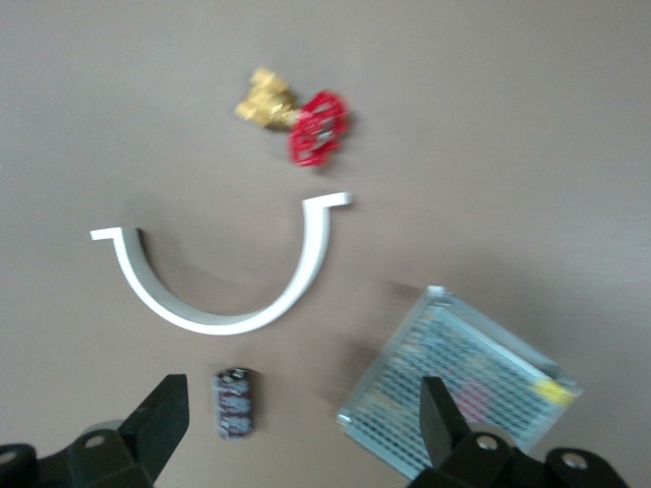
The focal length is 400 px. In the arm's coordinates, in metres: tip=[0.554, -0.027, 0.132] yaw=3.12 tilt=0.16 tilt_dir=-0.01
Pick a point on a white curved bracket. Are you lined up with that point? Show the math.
White curved bracket: at (145, 284)
Going straight down, the gripper lands at: (344, 313)
Gap right in the picture ≈ -0.153 m
Gap up in the picture ≈ 0.023 m
Picture right, in the arm's axes = (cos(yaw), sin(yaw)) = (cos(3.12), sin(3.12)) = (-1.000, 0.022)
Picture up, in the arm's axes = (-sin(yaw), cos(yaw)) = (-0.022, -1.000)
Move = gap right · picture right + gap up · picture up = -0.153 · (-1.000, 0.022) + 0.023 · (-0.022, -1.000) = (0.152, -0.026) m
Target = tip + move = (0.554, -0.027) + (0.152, -0.026) = (0.706, -0.053) m
Length of the move = √(0.152² + (-0.026)²) = 0.154 m
Lined up (within 0.02 m)? 0.154 ≥ 0.02, so no
